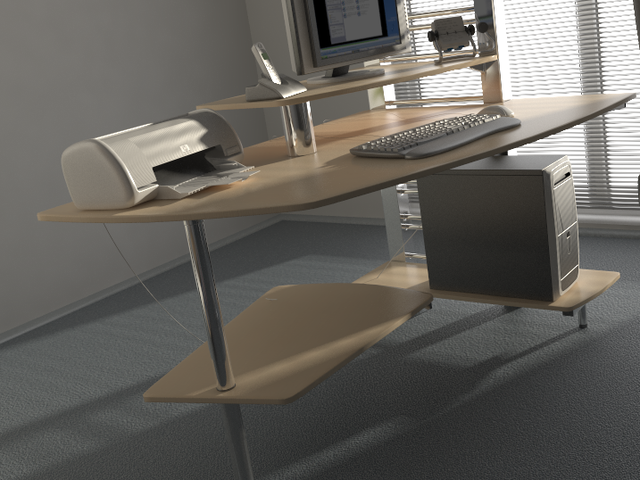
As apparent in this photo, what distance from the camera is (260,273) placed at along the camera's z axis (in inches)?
143

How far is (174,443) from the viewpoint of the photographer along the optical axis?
7.37 ft

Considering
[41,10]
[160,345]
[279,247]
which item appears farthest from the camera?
[279,247]

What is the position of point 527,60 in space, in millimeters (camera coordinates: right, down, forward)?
(950, -825, 3557)

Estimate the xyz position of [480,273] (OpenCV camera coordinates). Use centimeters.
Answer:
(52, 11, 255)

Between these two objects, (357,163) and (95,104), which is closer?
(357,163)

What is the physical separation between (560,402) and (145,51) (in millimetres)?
2575

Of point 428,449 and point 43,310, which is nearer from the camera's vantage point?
point 428,449

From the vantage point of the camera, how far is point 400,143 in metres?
1.95

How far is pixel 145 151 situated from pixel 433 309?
1.42m

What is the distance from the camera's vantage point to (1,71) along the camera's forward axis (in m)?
3.22

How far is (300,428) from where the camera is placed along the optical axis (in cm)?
221

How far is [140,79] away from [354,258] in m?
1.31

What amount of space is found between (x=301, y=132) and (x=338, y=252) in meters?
1.70

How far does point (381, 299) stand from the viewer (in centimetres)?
228

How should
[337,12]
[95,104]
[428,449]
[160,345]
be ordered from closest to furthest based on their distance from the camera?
[428,449], [337,12], [160,345], [95,104]

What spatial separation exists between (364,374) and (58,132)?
1809 mm

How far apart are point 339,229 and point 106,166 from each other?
246 centimetres

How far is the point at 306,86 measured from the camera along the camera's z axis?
2.34 m

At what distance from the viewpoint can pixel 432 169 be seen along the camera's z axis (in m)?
1.73

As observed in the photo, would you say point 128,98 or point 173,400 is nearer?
point 173,400

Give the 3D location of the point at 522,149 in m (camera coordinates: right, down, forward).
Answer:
(0.97, -0.43, 3.71)

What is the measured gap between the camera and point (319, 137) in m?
2.40
